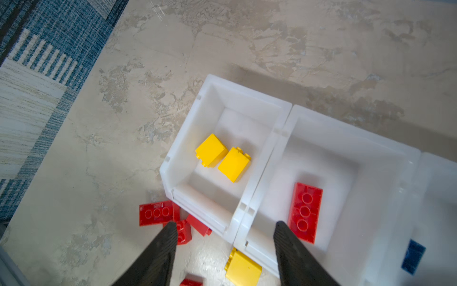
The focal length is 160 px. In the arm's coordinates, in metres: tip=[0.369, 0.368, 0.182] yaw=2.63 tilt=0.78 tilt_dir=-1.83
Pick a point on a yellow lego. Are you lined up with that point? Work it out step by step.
Yellow lego: at (243, 270)
Spot straight below the gripper: (245, 215)
Gap right in the image ≈ -0.011 m
Gap up in the image ≈ -0.068 m
Image right, in the arm's axes = (cos(yaw), sin(yaw)) = (cos(2.63), sin(2.63)) = (-0.872, 0.490)
Image up, in the arm's axes = (-sin(yaw), cos(yaw)) = (-0.490, -0.872)
Move = gap right · image right + gap up · image up = -0.011 · (-0.872, 0.490) + (-0.068) · (-0.490, -0.872) = (0.043, 0.054) m
Target = tip + move = (0.369, 0.368) + (0.043, 0.054) = (0.412, 0.422) m
Length of the move = √(0.043² + 0.054²) = 0.069 m
Lined up (within 0.02 m)? 0.069 ≥ 0.02, so no
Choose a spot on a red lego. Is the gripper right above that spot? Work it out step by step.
Red lego: at (305, 206)
Spot straight below the gripper: (245, 215)
Gap right in the image ≈ 0.072 m
Gap up in the image ≈ 0.007 m
Image right, in the arm's axes = (cos(yaw), sin(yaw)) = (cos(2.63), sin(2.63)) = (-0.872, 0.490)
Image up, in the arm's axes = (-sin(yaw), cos(yaw)) = (-0.490, -0.872)
Move = gap right · image right + gap up · image up = 0.072 · (-0.872, 0.490) + 0.007 · (-0.490, -0.872) = (-0.066, 0.029) m
Target = tip + move = (0.369, 0.368) + (-0.066, 0.029) = (0.303, 0.397) m
Length of the move = √((-0.066)² + 0.029²) = 0.072 m
Lined up (within 0.02 m)? 0.072 ≥ 0.02, so no
